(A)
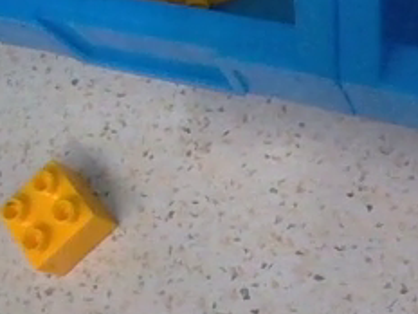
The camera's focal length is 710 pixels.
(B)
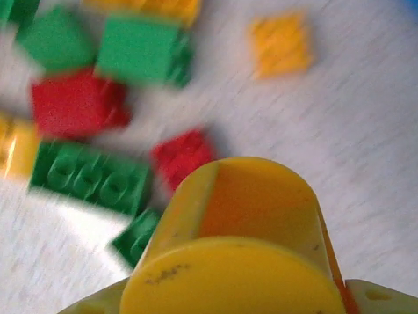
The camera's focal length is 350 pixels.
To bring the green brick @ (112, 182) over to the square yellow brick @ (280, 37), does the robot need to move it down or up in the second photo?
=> up
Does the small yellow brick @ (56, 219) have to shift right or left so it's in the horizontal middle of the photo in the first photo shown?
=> right
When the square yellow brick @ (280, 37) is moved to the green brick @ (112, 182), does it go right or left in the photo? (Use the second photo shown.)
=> left
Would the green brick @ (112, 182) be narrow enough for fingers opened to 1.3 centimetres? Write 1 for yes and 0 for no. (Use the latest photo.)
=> 0
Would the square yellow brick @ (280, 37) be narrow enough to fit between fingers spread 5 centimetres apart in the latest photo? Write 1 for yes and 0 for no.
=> 1
